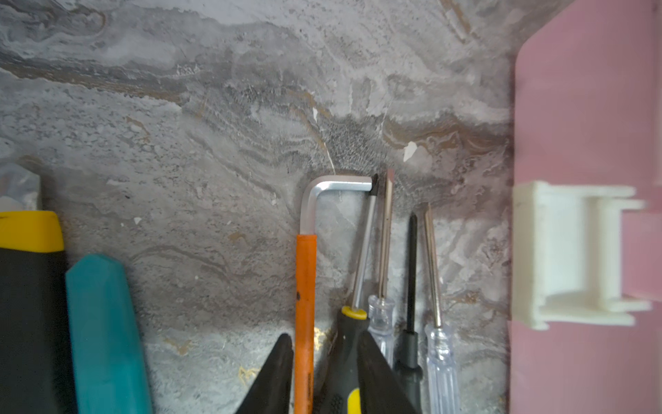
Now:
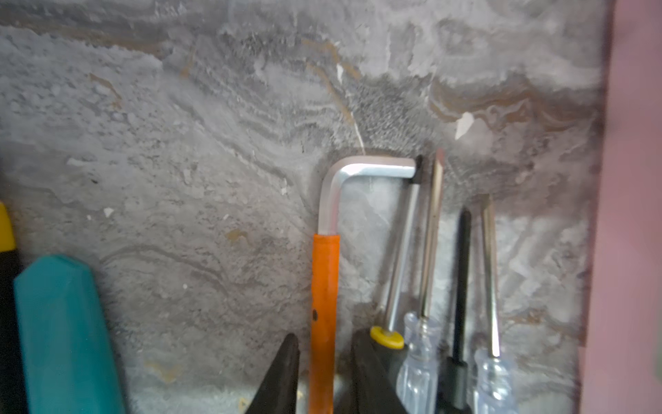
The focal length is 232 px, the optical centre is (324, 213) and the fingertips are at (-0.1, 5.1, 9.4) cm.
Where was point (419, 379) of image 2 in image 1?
[379, 343]
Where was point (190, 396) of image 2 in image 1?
[199, 366]
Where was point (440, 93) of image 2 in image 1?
[391, 127]
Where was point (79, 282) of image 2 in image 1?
[114, 275]
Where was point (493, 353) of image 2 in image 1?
[437, 324]
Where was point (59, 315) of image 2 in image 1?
[100, 300]
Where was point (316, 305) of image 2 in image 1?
[299, 289]
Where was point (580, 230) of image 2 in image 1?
[502, 229]
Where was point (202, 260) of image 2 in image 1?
[210, 256]
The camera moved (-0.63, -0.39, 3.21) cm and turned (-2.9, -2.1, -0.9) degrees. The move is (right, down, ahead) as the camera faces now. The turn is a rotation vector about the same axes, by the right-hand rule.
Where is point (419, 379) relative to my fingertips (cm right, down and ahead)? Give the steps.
In image 1: (379, 343)
Lens distortion: small
Without the rotation = (379, 343) rotated by (2.9, 2.1, 0.9) degrees = (385, 330)
Parallax in y = 330 - 379 = -49 px
Pixels from centre = 330 - 213 = 117 px
Depth = (focal length * move down - pixels from centre * move ahead) / parallax = (232 * (-0.39) - 117 * 3.21) / (-49) = (-90.48 - 375.57) / (-49) = -466.05 / (-49) = 9.5 cm
Right of the camera ~ 3.9 cm
Down from the camera ~ 6.4 cm
Offset = (right, down, depth) - fingertips = (3.9, 6.4, 9.5) - (-0.1, 5.1, 9.4) = (4.0, 1.3, 0.1) cm
Between the fingers? maybe
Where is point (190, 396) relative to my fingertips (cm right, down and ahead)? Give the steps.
In image 1: (199, 366)
Lens distortion: small
Without the rotation = (199, 366) rotated by (2.9, 2.1, 0.9) degrees = (211, 345)
Parallax in y = 345 - 396 = -51 px
Pixels from centre = 345 - 213 = 132 px
Depth = (focal length * move down - pixels from centre * move ahead) / parallax = (232 * (-0.39) - 132 * 3.21) / (-51) = (-90.48 - 423.72) / (-51) = -514.2 / (-51) = 10.1 cm
Right of the camera ~ -5.8 cm
Down from the camera ~ 7.4 cm
Offset = (right, down, depth) - fingertips = (-5.8, 7.4, 10.1) - (-0.1, 5.1, 9.4) = (-5.7, 2.3, 0.7) cm
Between the fingers? no
